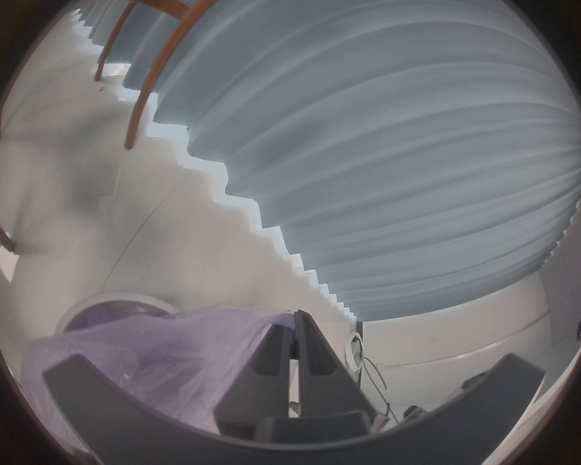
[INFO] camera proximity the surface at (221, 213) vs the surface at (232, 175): surface at (232, 175)
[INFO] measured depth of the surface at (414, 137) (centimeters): 34.0
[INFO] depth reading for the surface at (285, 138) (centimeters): 39.2
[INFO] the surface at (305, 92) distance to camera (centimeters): 31.3
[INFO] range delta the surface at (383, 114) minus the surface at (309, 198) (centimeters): -28.2
